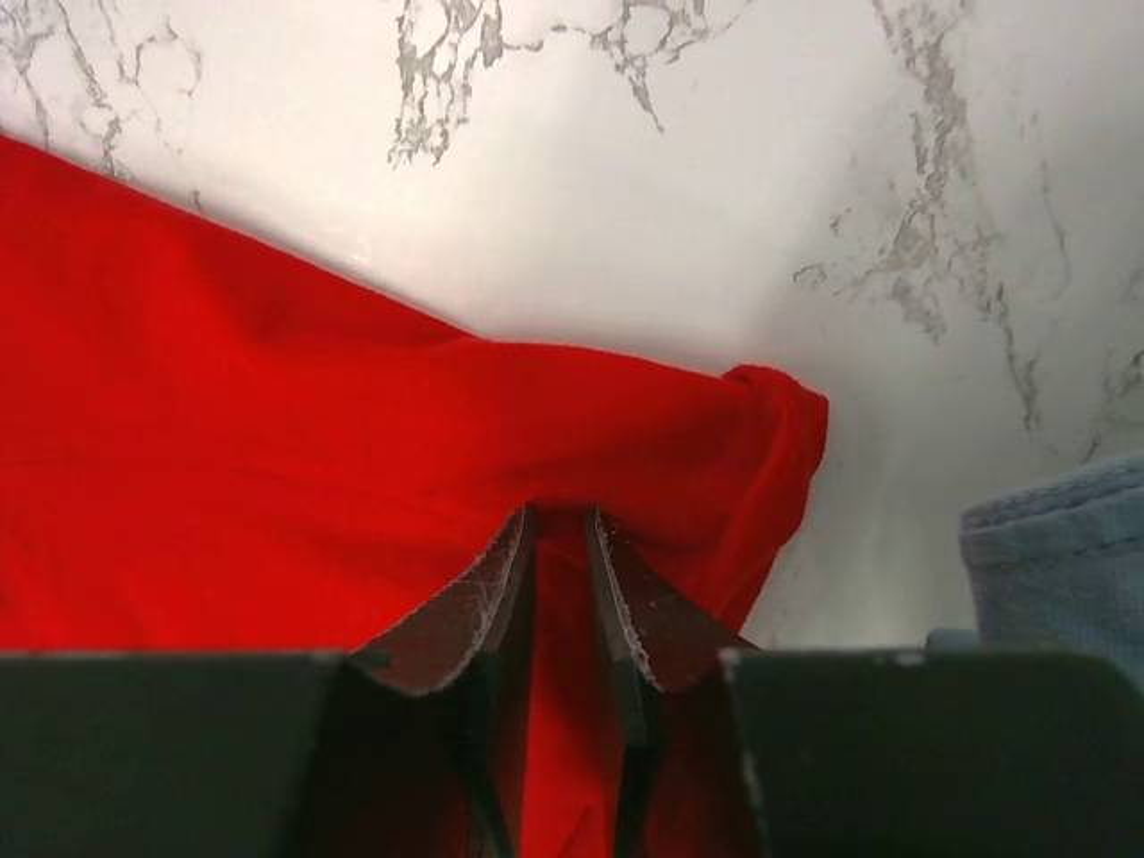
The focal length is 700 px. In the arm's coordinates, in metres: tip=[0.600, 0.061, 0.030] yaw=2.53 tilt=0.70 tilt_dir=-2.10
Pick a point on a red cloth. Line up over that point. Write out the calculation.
Red cloth: pixel (256, 454)
Where the gripper would land: (559, 528)
Gap right in the image ≈ -0.068 m
Gap up in the image ≈ 0.015 m
Image right, in the arm's axes = (cos(yaw), sin(yaw)) = (cos(2.53), sin(2.53)) = (-0.819, 0.574)
Image up, in the arm's axes = (-sin(yaw), cos(yaw)) = (-0.574, -0.819)
Move = gap right × image right + gap up × image up = -0.068 × (-0.819, 0.574) + 0.015 × (-0.574, -0.819) = (0.047, -0.051) m
Target = tip + move = (0.600, 0.061) + (0.047, -0.051) = (0.647, 0.010) m
Distance to move = √(0.047² + (-0.051)²) = 0.069 m
Lined up already (within 0.02 m)? 0.069 ≥ 0.02, so no
